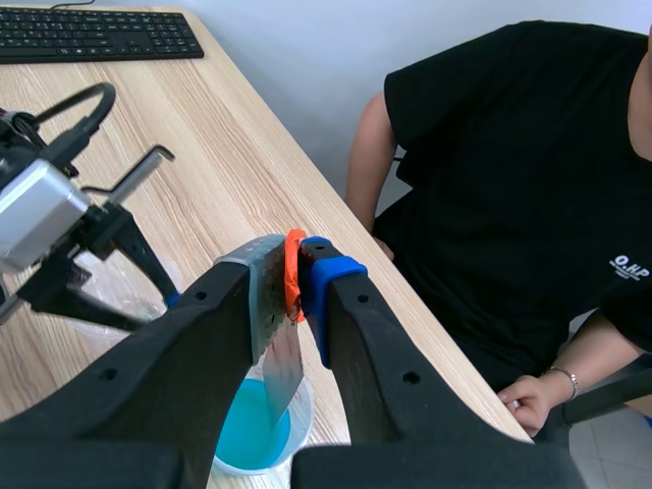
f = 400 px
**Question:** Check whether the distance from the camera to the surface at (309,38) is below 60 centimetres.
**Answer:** nope

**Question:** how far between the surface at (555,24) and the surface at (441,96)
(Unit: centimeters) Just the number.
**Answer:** 17.5

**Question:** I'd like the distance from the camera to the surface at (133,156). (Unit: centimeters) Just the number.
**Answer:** 52.3

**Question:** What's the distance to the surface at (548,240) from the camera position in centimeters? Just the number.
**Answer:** 58.8

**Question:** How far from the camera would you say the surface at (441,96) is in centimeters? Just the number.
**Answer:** 62.3

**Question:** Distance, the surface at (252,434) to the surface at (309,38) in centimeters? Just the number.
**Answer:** 71.6

